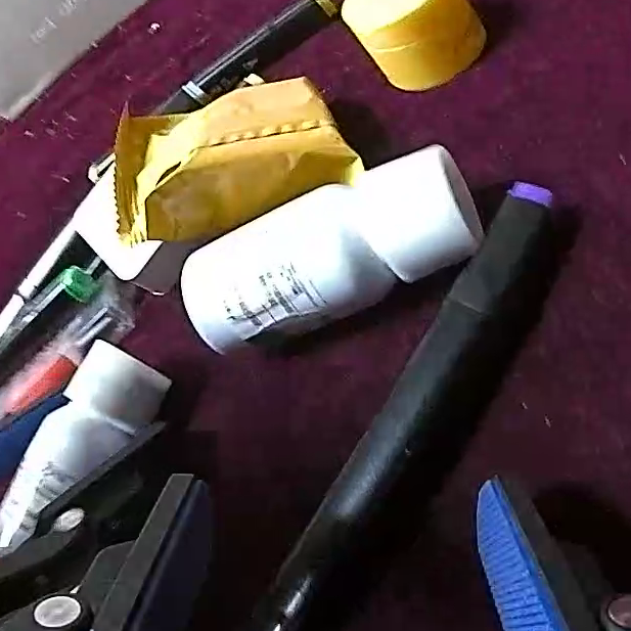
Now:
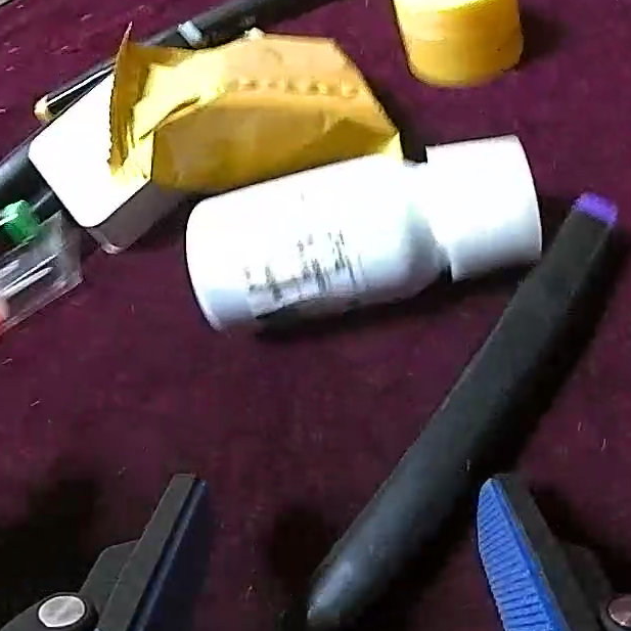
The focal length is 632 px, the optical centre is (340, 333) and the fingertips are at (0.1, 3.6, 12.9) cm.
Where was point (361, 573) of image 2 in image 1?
[329, 558]
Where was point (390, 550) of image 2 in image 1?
[348, 536]
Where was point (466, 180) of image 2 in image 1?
[391, 197]
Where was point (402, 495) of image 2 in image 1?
[355, 485]
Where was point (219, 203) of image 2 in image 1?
[205, 251]
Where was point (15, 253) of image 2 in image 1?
[79, 308]
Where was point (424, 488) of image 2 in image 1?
[372, 477]
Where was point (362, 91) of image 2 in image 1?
[323, 122]
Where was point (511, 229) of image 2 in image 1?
[441, 232]
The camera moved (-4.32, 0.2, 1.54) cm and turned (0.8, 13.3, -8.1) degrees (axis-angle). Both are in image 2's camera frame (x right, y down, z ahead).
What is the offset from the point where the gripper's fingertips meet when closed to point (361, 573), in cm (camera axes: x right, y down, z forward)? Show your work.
Same point in image 1: (329, 558)
Lens distortion: small
Without the rotation = (329, 558) rotated by (-0.8, -13.3, 8.1) degrees = (145, 562)
Parallax in x = 145 - 361 = -216 px
Pixels from centre = 145 - 340 = -195 px
Depth = (focal length * move right - pixels from centre * move ahead) / parallax = (632 * (-4.32) - (-195) * 1.54) / (-216) = (-2730.24 - (-300.3)) / (-216) = -2429.94 / (-216) = 11.2 cm
Right of the camera ~ 0.4 cm
Down from the camera ~ 4.5 cm
From the fingertips = (right, down, depth) - fingertips = (0.4, 4.5, 11.2) - (0.1, 3.6, 12.9) = (0.3, 0.9, -1.7) cm
Between the fingers? yes
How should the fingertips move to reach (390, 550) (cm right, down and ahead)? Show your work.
Same point in image 1: (348, 536)
Lens distortion: small
Without the rotation = (348, 536) rotated by (-0.8, -13.3, 8.1) degrees = (168, 540)
Parallax in x = 168 - 390 = -222 px
Pixels from centre = 168 - 340 = -172 px
Depth = (focal length * move right - pixels from centre * move ahead) / parallax = (632 * (-4.32) - (-172) * 1.54) / (-222) = (-2730.24 - (-264.88)) / (-222) = -2465.36 / (-222) = 11.1 cm
Right of the camera ~ 0.9 cm
Down from the camera ~ 4.0 cm
From the fingertips = (right, down, depth) - fingertips = (0.9, 4.0, 11.1) - (0.1, 3.6, 12.9) = (0.8, 0.4, -1.8) cm
Between the fingers? yes
